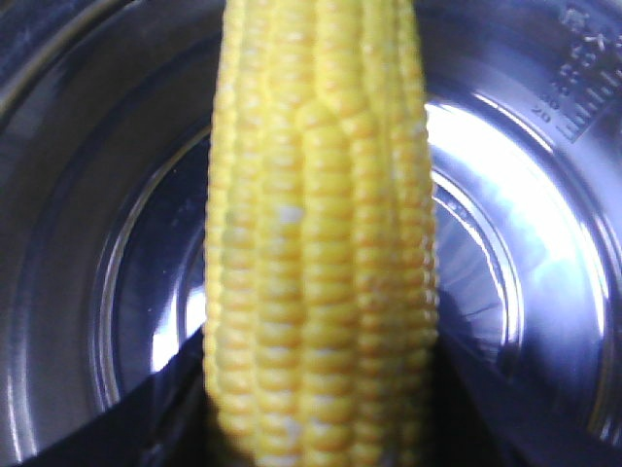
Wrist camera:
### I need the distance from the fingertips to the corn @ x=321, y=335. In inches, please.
1.6

